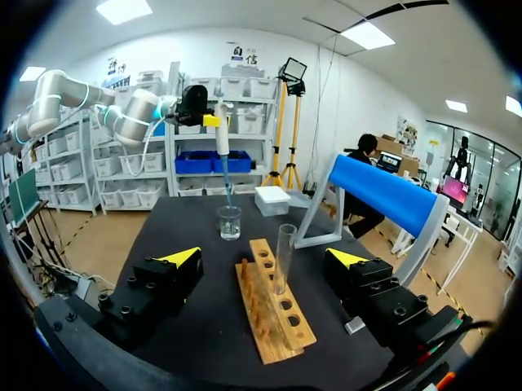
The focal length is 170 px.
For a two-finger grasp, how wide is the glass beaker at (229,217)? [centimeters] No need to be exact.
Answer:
6
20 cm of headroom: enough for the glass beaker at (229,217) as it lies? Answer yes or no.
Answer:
yes
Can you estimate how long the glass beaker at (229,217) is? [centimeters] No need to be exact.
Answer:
10
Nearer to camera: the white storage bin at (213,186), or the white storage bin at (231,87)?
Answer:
white storage bin at (231,87)
